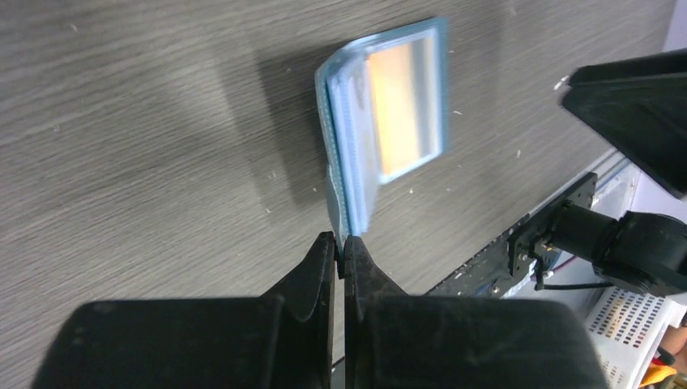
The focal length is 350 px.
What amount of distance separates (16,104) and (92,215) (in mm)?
54

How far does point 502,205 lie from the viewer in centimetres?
39.6

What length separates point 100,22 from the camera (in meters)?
0.144

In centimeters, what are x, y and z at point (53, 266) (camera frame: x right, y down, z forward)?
(-13.7, 3.4, 16.4)

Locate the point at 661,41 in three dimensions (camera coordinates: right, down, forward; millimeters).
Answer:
(455, -220, 497)

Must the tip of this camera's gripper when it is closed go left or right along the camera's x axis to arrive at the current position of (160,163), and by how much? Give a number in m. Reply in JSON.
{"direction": "left", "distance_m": 0.089}

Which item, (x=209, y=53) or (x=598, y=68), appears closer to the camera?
(x=209, y=53)

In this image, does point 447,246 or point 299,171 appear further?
point 447,246

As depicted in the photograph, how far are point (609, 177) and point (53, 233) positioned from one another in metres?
0.696

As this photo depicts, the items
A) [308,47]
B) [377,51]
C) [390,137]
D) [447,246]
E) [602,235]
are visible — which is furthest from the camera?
[602,235]

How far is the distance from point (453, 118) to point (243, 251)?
198 millimetres

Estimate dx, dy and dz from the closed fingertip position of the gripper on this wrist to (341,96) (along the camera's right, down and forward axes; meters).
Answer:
(0.002, -0.071, 0.038)

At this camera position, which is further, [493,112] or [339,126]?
[493,112]

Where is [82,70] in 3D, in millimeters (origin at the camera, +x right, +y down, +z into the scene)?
(-110, -53, 146)

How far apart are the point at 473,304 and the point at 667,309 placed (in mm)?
904

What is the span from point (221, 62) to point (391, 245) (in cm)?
19.9

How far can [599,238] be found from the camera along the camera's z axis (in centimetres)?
41.9

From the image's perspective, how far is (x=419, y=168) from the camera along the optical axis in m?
0.291

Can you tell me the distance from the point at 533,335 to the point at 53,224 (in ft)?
0.645

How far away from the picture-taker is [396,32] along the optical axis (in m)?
0.228

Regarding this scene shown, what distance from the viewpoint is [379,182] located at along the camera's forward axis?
261 millimetres

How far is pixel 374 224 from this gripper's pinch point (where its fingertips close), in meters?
0.137

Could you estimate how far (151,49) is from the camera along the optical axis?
157mm

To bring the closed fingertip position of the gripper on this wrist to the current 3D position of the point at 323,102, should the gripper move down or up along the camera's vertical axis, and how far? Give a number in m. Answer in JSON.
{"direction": "up", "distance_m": 0.069}

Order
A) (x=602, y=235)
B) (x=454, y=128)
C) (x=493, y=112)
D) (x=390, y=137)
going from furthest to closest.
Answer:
(x=602, y=235) > (x=493, y=112) > (x=454, y=128) > (x=390, y=137)

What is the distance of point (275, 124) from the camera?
0.204 m

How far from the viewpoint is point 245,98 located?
0.189 meters
